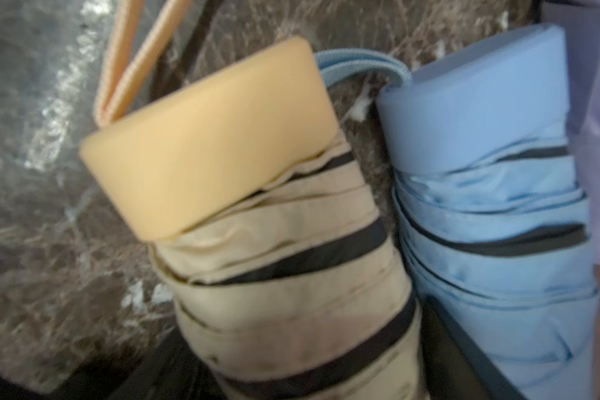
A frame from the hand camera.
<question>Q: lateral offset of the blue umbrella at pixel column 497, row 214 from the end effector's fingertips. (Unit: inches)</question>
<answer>right by 2 inches</answer>
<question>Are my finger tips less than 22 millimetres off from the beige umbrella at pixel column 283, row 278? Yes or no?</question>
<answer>no</answer>
